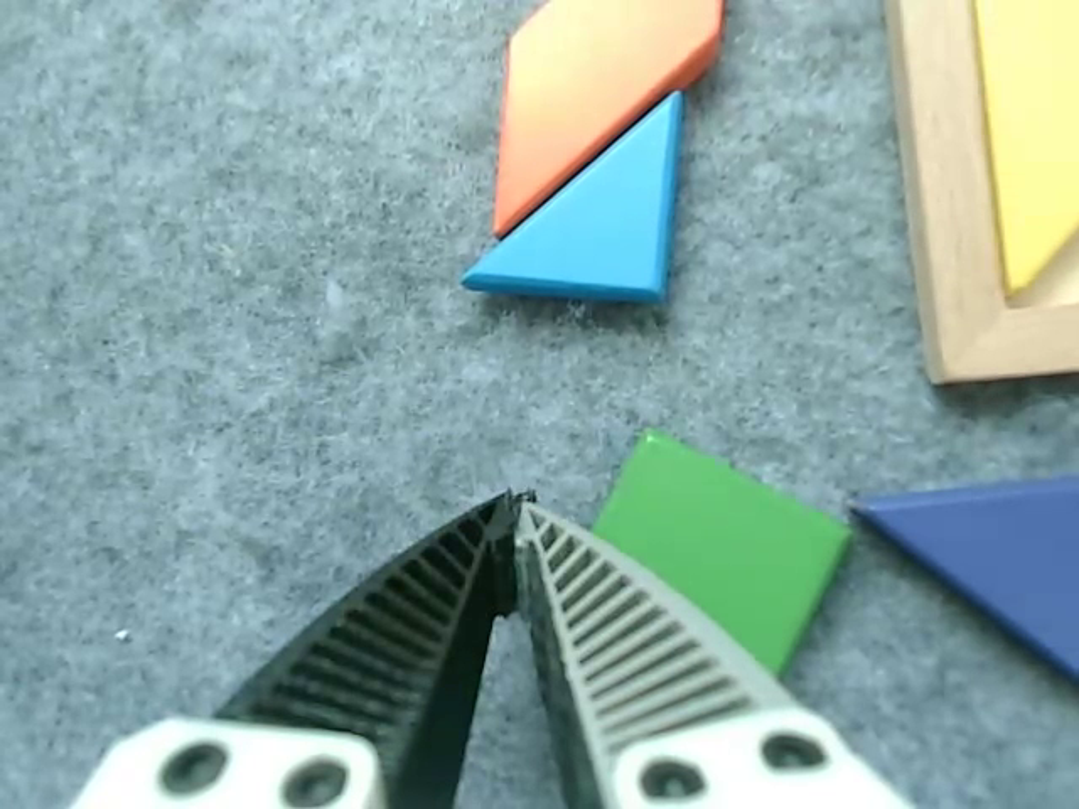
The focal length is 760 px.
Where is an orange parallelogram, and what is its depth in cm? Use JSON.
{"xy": [599, 85], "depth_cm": 12.6}
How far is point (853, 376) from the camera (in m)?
0.12
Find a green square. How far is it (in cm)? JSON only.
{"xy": [725, 546], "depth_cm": 11.9}
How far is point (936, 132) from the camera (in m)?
0.12
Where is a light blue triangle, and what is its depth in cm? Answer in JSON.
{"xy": [599, 230], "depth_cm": 12.5}
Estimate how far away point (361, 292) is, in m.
0.14
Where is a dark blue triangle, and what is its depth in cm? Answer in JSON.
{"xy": [995, 546], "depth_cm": 11.2}
